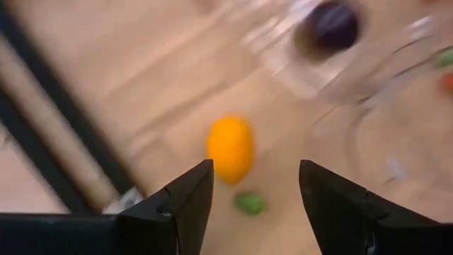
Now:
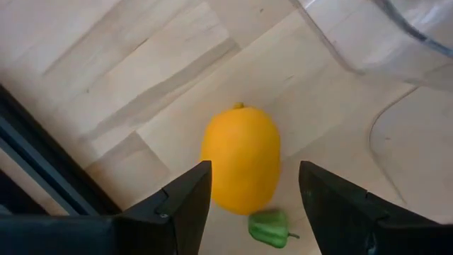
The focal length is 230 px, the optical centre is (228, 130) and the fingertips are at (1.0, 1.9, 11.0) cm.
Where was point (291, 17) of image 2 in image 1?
[259, 70]
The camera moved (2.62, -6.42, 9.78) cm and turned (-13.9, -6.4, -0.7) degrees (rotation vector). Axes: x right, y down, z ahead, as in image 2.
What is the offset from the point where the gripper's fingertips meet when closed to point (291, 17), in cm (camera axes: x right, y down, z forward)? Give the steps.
Match in image 1: (259, 70)
Lens distortion: small, but the parallax is too slight for a reliable depth
Depth: about 16.7 cm
Right of the camera = (x - centre x) * depth / focal length = (291 - 228) * 16.7 / 230 = 4.6 cm
Down from the camera = (y - centre y) * depth / focal length = (17 - 130) * 16.7 / 230 = -8.2 cm
Offset = (right, down, depth) - fingertips = (4.6, -8.2, 16.7) - (1.0, 1.9, 11.0) = (3.6, -10.1, 5.7) cm
Would closing now pinch that exact spot? no
